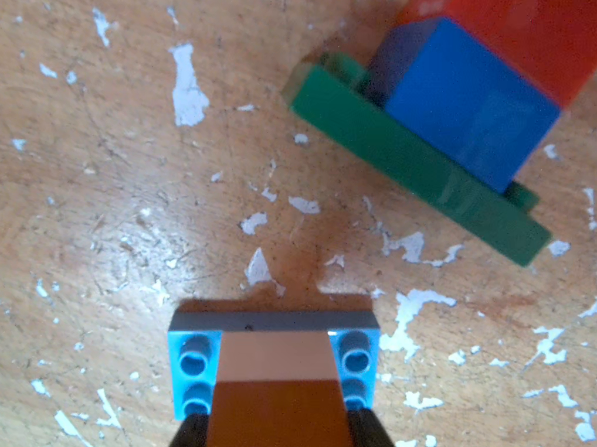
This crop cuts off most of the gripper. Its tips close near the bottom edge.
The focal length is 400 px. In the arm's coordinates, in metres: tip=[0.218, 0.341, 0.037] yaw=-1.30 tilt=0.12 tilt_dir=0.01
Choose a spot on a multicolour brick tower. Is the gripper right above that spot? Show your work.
Multicolour brick tower: pixel (508, 46)
Going straight down, the gripper lands at: (281, 431)
Gap right in the picture ≈ 0.036 m
Gap up in the picture ≈ 0.082 m
Picture right, in the arm's axes = (cos(yaw), sin(yaw)) = (cos(-1.30), sin(-1.30)) = (0.267, -0.964)
Picture up, in the arm's axes = (-sin(yaw), cos(yaw)) = (0.964, 0.267)
Move = gap right · picture right + gap up · picture up = 0.036 · (0.267, -0.964) + 0.082 · (0.964, 0.267) = (0.089, -0.013) m
Target = tip + move = (0.218, 0.341) + (0.089, -0.013) = (0.307, 0.328) m
Length of the move = √(0.089² + (-0.013)²) = 0.090 m
Lined up (within 0.02 m)? 0.090 ≥ 0.02, so no
